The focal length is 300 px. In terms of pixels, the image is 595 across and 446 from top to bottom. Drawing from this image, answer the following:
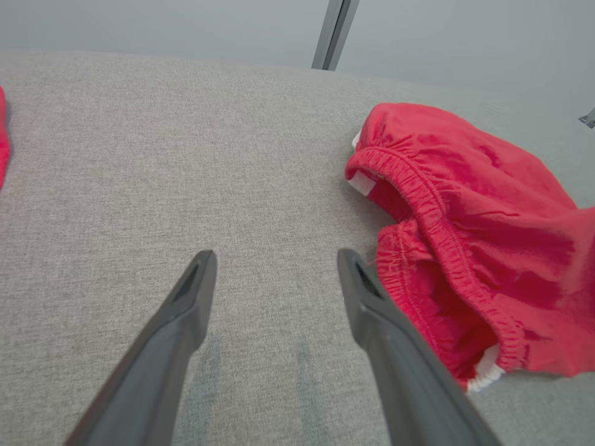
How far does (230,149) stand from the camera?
0.785 ft

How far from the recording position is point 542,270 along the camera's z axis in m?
0.170

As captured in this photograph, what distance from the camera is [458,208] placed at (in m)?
0.174

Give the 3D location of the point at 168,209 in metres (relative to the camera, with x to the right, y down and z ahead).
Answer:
(-0.082, -0.008, 0.189)

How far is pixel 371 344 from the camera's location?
0.248 feet

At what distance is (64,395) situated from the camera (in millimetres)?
121

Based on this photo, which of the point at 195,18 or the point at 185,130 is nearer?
the point at 185,130

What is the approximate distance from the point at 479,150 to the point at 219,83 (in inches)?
9.70

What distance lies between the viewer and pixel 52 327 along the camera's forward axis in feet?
0.441

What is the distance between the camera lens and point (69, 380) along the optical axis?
124 mm

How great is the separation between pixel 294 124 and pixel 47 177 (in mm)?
194

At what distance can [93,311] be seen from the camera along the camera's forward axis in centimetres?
14.3

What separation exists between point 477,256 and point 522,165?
10.2 cm

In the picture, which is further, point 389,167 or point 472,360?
point 389,167

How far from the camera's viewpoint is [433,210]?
0.581 ft

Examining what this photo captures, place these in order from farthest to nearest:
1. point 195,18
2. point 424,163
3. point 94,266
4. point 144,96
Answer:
point 195,18 → point 144,96 → point 424,163 → point 94,266

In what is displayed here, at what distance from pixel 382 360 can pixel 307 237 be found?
13.6 centimetres

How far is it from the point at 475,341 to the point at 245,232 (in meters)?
0.144

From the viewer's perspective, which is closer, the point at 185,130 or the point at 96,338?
the point at 96,338

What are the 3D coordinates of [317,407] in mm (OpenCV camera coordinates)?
(10, 91, 146)

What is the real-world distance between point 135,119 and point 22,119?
0.259 ft

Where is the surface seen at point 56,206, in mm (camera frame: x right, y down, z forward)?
(-144, -10, 172)

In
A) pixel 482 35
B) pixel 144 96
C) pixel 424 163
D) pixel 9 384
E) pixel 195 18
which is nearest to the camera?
pixel 9 384
